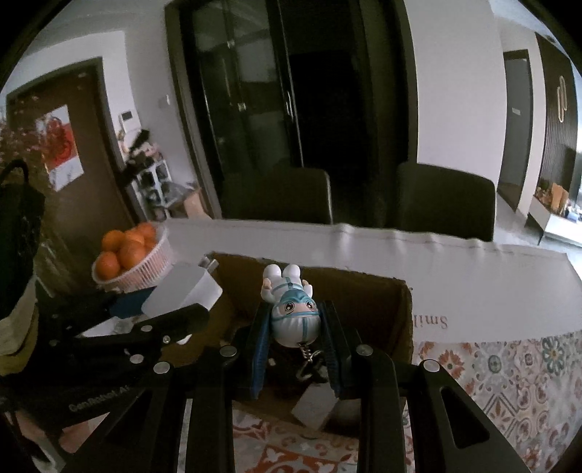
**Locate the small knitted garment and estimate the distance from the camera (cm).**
This image doesn't seem to have a small knitted garment in it.

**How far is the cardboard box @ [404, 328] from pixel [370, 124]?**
Going straight from the cardboard box @ [404, 328] to pixel [370, 124] covers 139.2 centimetres.

